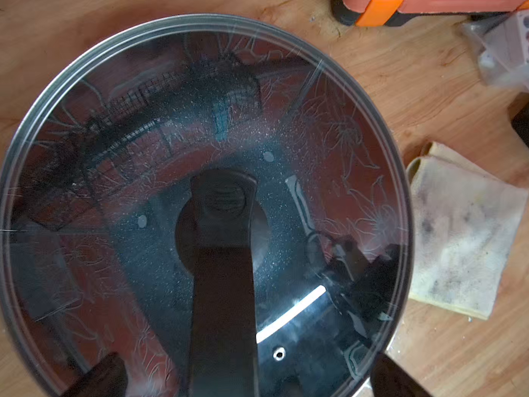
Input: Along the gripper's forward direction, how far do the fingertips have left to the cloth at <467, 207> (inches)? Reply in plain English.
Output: 8.4 inches forward.
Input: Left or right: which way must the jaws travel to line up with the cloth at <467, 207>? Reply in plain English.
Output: Right.
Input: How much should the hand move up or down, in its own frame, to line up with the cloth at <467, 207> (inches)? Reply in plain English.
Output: It's 1.4 inches down.
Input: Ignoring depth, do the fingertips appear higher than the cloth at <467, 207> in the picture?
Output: No.
